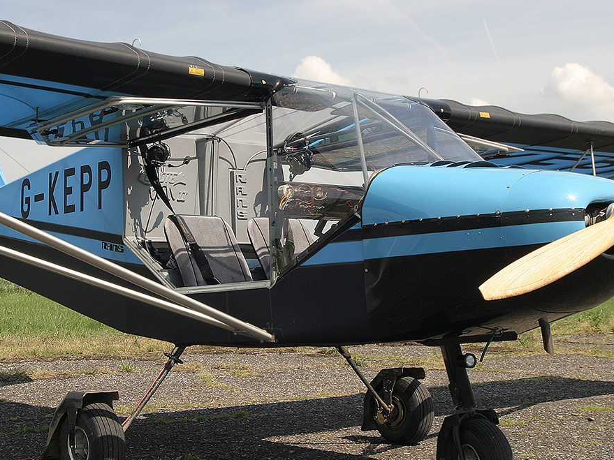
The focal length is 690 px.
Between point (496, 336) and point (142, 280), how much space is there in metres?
2.38

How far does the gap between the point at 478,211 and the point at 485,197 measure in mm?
94

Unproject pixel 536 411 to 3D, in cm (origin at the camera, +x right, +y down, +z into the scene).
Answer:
(258, 205, 789)

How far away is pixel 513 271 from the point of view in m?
3.50

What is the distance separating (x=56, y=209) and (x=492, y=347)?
434 inches

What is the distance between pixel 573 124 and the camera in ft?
27.3

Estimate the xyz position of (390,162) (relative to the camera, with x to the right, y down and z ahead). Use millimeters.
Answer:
(536, -434, 4563)

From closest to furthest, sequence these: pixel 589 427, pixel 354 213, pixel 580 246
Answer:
pixel 580 246
pixel 354 213
pixel 589 427

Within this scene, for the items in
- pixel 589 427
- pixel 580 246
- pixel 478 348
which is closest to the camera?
pixel 580 246

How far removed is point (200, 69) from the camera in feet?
17.3

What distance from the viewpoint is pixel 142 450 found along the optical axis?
19.6 feet

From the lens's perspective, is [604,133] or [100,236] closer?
[100,236]

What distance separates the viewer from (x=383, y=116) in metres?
4.88

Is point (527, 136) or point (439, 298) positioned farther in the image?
point (527, 136)

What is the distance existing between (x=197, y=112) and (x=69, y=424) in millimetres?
2721

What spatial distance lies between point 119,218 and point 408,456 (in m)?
3.23

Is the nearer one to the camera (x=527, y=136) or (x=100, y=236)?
(x=100, y=236)

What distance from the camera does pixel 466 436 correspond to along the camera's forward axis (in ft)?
14.7

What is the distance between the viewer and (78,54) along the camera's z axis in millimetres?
4962

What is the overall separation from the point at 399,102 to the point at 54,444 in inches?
145

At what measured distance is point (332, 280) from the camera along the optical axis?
4.55 metres

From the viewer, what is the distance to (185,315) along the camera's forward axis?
4.88 m

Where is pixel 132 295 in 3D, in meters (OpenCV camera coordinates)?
(-1.20, 0.45, 4.68)
